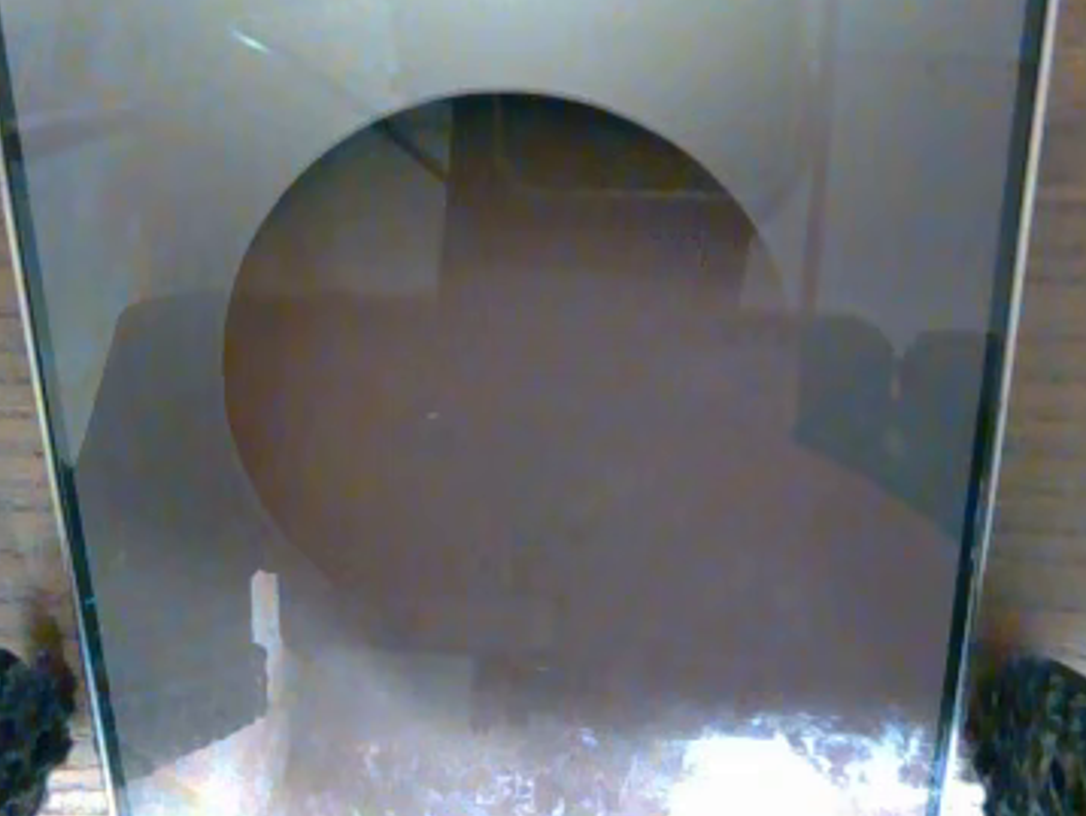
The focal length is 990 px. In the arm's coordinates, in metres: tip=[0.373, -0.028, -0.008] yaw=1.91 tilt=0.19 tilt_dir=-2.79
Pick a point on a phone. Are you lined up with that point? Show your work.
Phone: pixel (520, 110)
Going straight down, the gripper lands at: (513, 713)
Error right in the picture ~ 0.001 m
Error up in the picture ~ 0.056 m
Picture right, in the arm's axes = (cos(yaw), sin(yaw)) = (cos(1.91), sin(1.91)) = (-0.333, 0.943)
Picture up, in the arm's axes = (-sin(yaw), cos(yaw)) = (-0.943, -0.333)
Move = error right * picture right + error up * picture up = 0.001 * (-0.333, 0.943) + 0.056 * (-0.943, -0.333) = (-0.053, -0.018) m
New position = tip + move = (0.373, -0.028) + (-0.053, -0.018) = (0.320, -0.046) m
Distance to move = sqrt((-0.053)**2 + (-0.018)**2) = 0.056 m
Lined up (within 0.02 m)? 0.056 >= 0.02, so no
